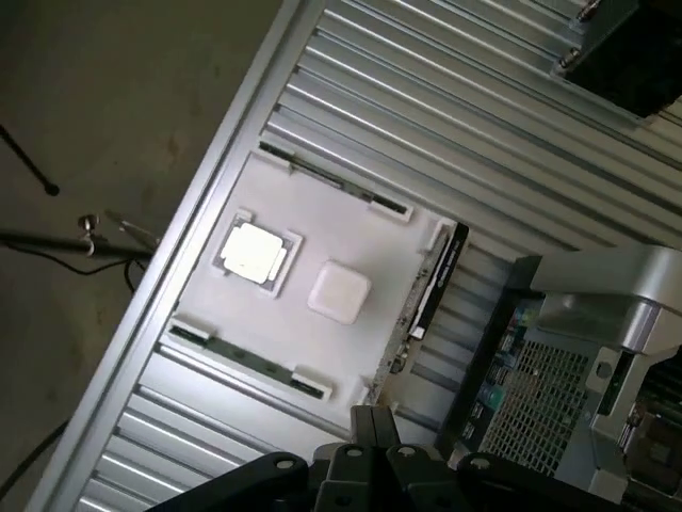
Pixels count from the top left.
**In this picture, how far from the camera is the white fixture tray @ column 341, row 228? Reply in plain English.**
Roughly 37.2 cm.

**Could you estimate how far the CPU @ column 255, row 252 is from the camera? Reply in plain English.**
It's about 35.5 cm away.

**What's the depth to the ram @ column 431, row 281? Reply in plain English.**
Close to 29.9 cm.

**Calculate the distance from the ram @ column 431, row 281 to the white square block @ column 338, row 291. Reply in plain English.**
They're about 9.8 cm apart.

**Q: distance between point column 42, row 233 and point column 314, row 289? Reply in plain English.**
About 132.4 cm apart.

**Along the viewing direction, how far away is point column 314, row 289? Reply in plain English.**
22.8 cm.

